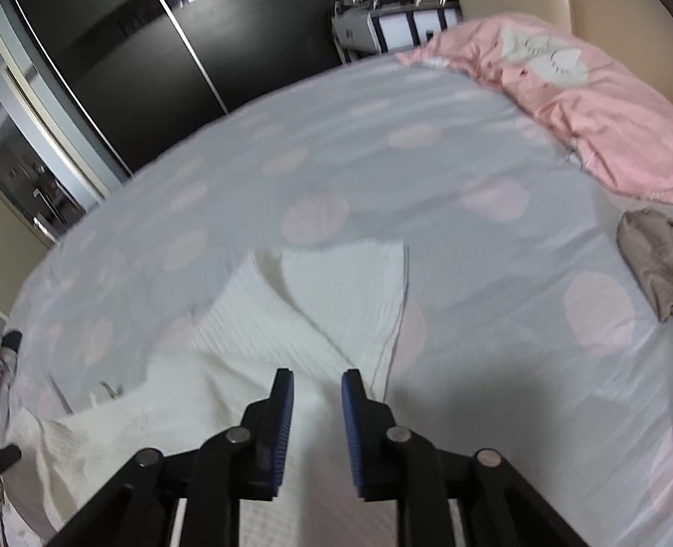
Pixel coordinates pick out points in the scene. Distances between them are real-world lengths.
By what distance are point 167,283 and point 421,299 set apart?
11.17 inches

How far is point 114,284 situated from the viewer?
0.371 meters

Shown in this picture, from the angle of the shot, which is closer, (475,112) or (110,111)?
(475,112)

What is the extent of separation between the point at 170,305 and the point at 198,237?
102 mm

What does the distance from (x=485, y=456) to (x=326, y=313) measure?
179 millimetres

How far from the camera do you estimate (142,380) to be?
0.241 m

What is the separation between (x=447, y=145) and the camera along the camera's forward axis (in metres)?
0.331

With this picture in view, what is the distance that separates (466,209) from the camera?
25.8 centimetres

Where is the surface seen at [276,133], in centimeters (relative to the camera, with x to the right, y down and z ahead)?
(-10.3, -25.1, 49.4)

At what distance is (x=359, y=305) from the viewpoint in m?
0.231

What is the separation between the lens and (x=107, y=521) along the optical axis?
0.035 metres

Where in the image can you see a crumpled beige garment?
(669, 300)

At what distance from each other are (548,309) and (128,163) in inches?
75.87

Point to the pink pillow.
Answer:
[567, 85]

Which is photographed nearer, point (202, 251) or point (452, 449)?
point (452, 449)

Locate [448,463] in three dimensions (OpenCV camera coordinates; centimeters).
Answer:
(3.1, 5.0, 6.6)

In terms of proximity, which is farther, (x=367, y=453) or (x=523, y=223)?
(x=523, y=223)

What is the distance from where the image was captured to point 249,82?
4.305 ft

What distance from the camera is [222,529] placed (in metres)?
0.039
